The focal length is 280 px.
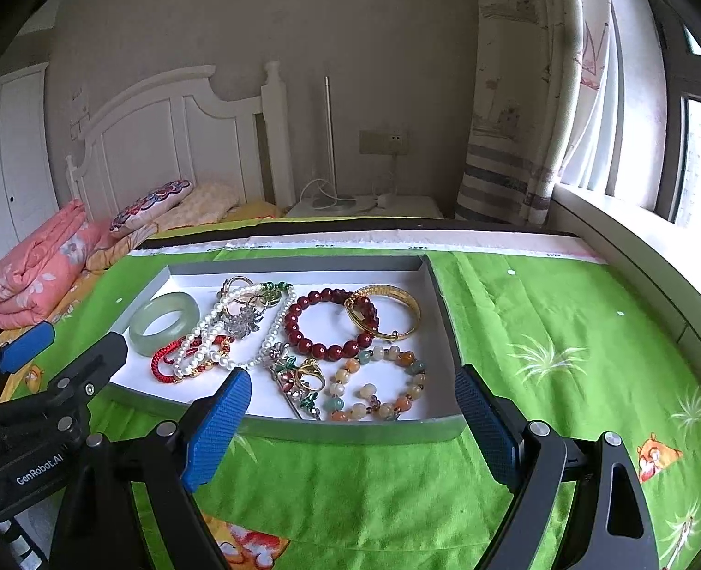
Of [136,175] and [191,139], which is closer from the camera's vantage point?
[191,139]

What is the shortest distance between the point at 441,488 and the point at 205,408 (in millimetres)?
125

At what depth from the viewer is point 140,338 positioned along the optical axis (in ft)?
0.642

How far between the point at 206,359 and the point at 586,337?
32.8 cm

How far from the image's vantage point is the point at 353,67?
0.779m

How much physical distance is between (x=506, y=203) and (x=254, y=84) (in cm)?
95.1

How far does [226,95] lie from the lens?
2.793 ft

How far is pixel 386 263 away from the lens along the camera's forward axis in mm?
271

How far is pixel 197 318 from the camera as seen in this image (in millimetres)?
230

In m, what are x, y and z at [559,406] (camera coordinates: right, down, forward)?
(0.144, 0.082, 0.144)

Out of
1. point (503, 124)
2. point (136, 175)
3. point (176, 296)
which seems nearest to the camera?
point (176, 296)

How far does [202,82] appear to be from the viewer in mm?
798

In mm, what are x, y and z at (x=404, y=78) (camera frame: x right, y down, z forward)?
(181, -718, 784)

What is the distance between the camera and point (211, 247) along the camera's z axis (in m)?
0.386

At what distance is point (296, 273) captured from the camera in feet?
0.918

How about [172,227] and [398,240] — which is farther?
[172,227]

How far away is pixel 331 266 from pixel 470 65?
97.7 centimetres

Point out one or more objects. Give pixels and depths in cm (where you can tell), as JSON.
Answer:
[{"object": "green cartoon cloth", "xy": [537, 342], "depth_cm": 19.9}, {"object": "grey tray", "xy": [352, 432], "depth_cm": 13.3}, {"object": "window sill", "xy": [638, 240]}, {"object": "mixed pastel bead bracelet", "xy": [380, 383]}, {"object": "gold bangle", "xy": [385, 312]}, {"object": "pale jade bangle", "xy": [164, 321]}]
